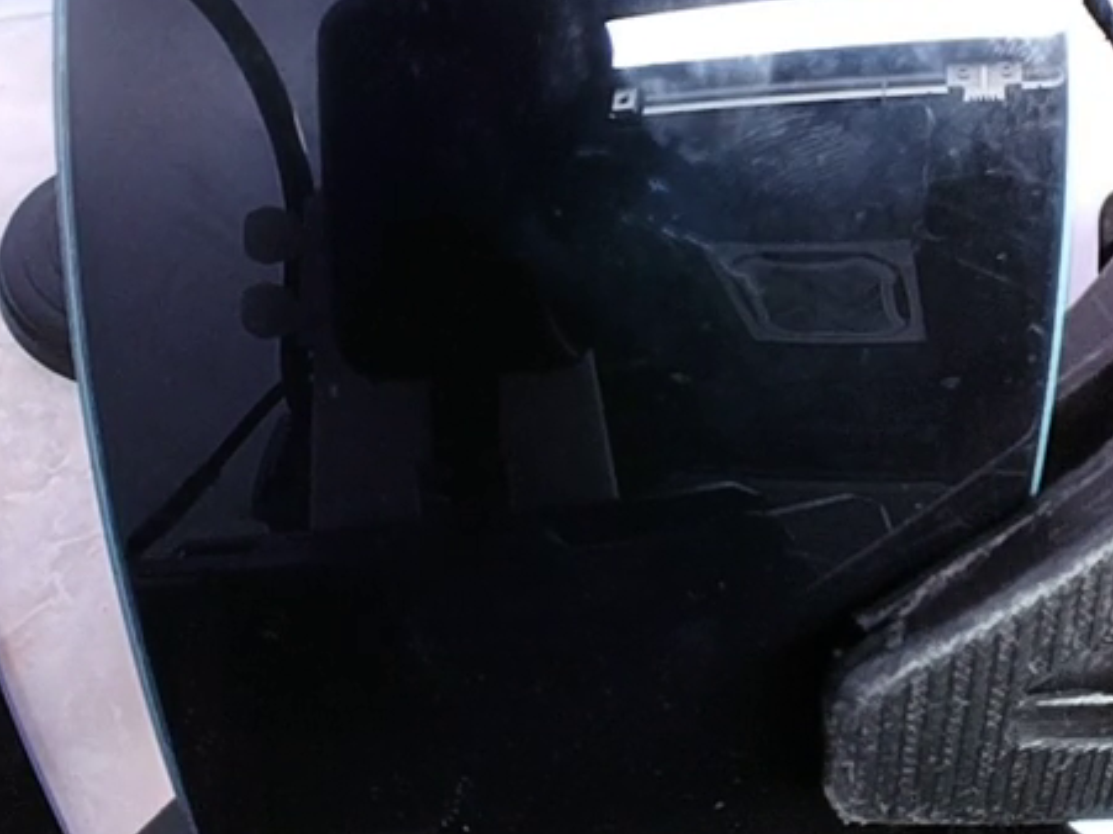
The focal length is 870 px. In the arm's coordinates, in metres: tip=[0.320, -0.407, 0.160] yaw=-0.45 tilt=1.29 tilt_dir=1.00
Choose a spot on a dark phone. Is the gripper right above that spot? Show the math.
Dark phone: at (529, 363)
Where the gripper would land: (590, 770)
Offset right in the image ≈ -0.028 m
Offset up in the image ≈ 0.004 m
Image right, in the arm's axes = (cos(yaw), sin(yaw)) = (cos(-0.45), sin(-0.45)) = (0.900, -0.435)
Image up, in the arm's axes = (-sin(yaw), cos(yaw)) = (0.435, 0.900)
Move = offset right · image right + offset up · image up = -0.028 · (0.900, -0.435) + 0.004 · (0.435, 0.900) = (-0.023, 0.016) m
Goal = tip + move = (0.320, -0.407) + (-0.023, 0.016) = (0.297, -0.391) m
Length of the move = √((-0.023)² + 0.016²) = 0.028 m
Lined up (within 0.02 m)? 0.028 ≥ 0.02, so no
